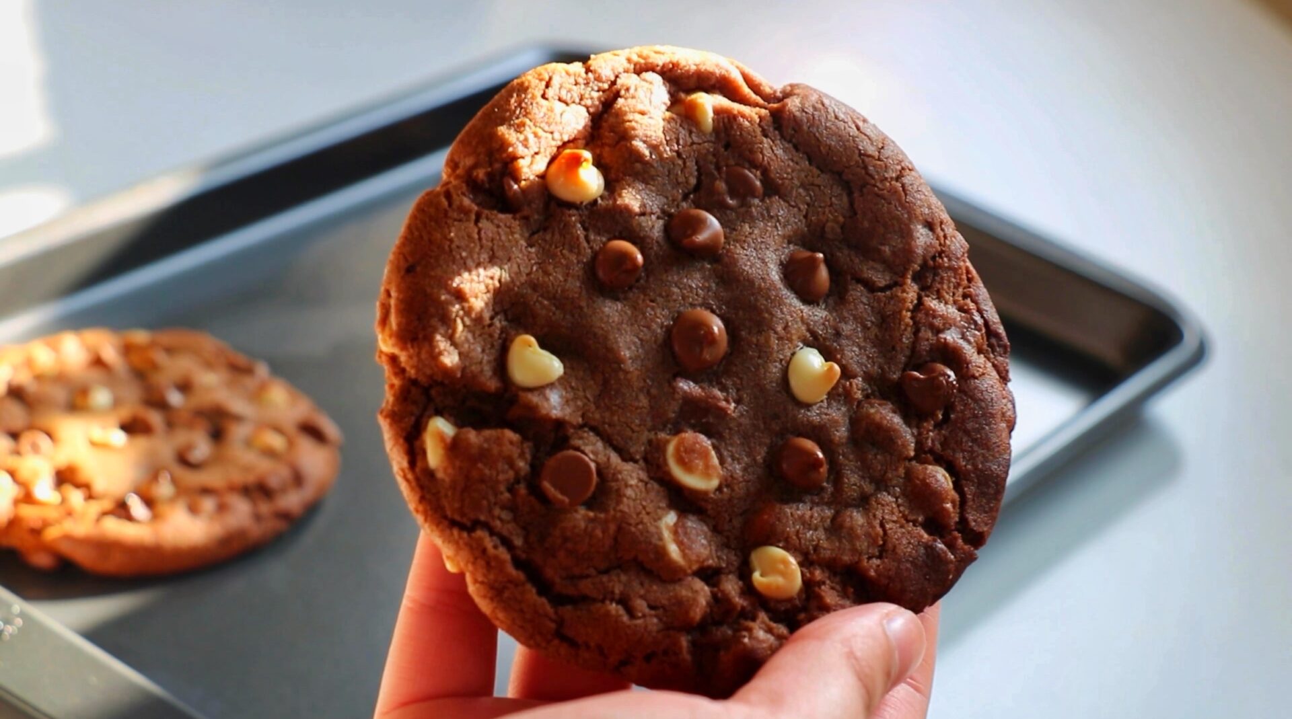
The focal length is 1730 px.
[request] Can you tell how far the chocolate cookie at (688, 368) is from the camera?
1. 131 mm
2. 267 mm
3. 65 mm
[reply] 2
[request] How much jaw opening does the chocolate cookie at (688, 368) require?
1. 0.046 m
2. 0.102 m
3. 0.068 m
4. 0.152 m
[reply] 2
